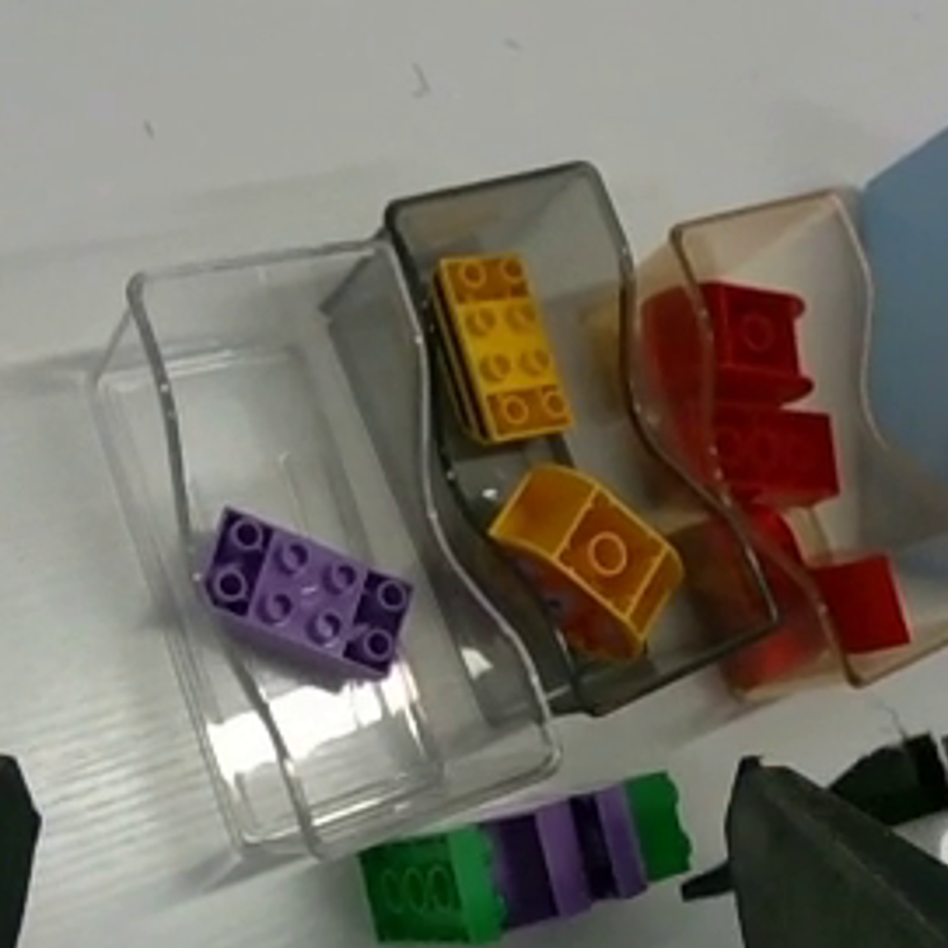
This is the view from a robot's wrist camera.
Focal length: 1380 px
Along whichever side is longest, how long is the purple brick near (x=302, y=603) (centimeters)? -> 6 cm.
